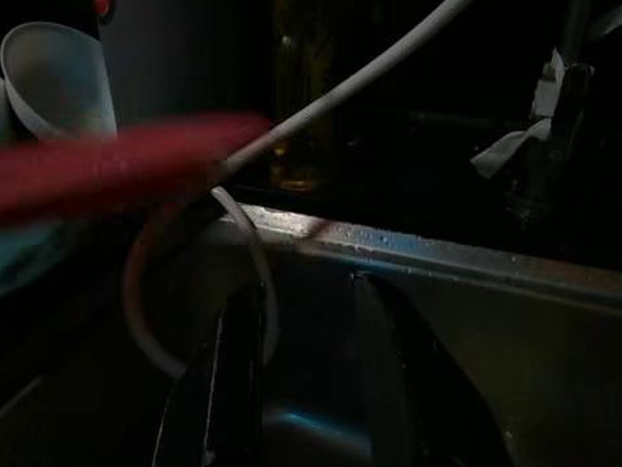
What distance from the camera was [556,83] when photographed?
37.1 cm

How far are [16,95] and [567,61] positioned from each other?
435 mm

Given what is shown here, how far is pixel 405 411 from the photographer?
0.07m

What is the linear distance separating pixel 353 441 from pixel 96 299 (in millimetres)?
274

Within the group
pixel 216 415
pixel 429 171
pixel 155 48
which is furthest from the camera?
pixel 429 171

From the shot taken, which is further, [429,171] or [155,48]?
[429,171]

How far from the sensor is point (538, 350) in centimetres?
39.6

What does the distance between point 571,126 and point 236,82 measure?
0.25 m

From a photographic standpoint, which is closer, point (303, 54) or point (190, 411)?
point (190, 411)

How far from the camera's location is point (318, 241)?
42.8 cm

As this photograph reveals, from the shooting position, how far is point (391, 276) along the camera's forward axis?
412mm

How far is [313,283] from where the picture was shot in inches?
17.16

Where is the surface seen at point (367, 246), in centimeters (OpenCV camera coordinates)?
(4.4, 1.0, 41.7)

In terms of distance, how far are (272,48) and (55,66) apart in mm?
237

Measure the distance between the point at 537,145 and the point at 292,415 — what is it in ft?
1.03

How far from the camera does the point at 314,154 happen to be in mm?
450

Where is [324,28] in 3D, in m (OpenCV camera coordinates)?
(0.010, -0.155, 0.392)

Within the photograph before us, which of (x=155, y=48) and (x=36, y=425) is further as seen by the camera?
(x=155, y=48)

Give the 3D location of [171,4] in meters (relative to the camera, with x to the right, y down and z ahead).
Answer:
(-0.101, -0.166, 0.368)

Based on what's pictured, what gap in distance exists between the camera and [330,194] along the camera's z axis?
454mm

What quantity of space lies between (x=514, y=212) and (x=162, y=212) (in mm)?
272

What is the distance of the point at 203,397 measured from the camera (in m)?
0.07

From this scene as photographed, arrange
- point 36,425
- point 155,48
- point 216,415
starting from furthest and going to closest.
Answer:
point 155,48 → point 36,425 → point 216,415
